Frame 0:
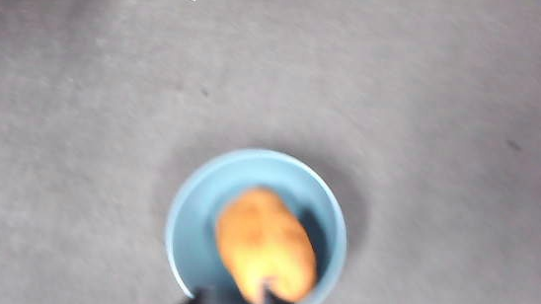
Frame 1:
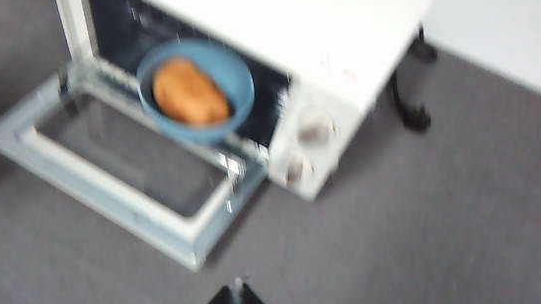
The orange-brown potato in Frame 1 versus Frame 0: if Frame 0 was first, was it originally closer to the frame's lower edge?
yes

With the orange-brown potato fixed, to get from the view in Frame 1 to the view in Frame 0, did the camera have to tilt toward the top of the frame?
yes

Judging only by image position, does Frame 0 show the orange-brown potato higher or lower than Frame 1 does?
lower

